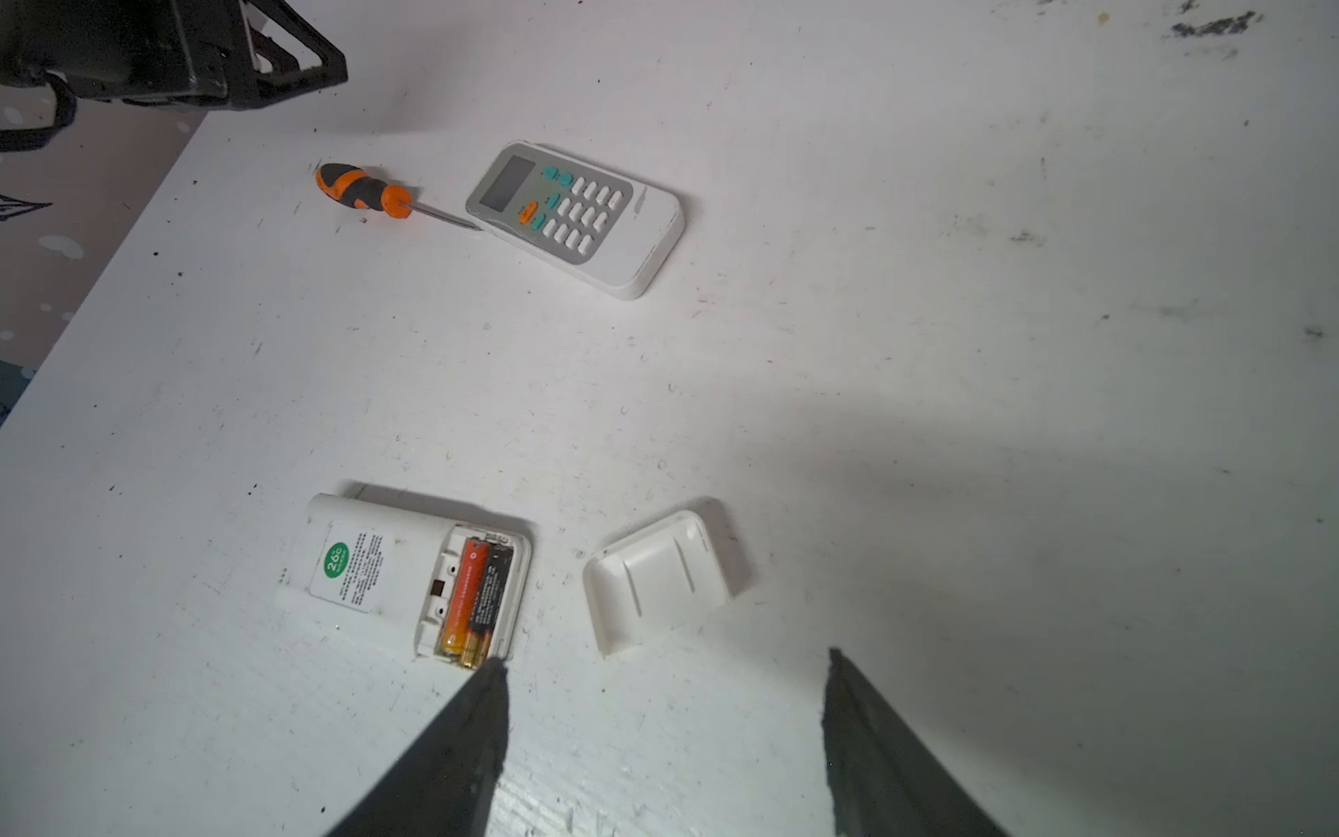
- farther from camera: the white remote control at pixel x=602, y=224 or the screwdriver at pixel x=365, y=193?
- The screwdriver is the farther one.
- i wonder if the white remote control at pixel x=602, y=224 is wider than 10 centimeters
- no
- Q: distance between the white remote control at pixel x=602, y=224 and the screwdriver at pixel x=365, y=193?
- Close to 0.19 meters.
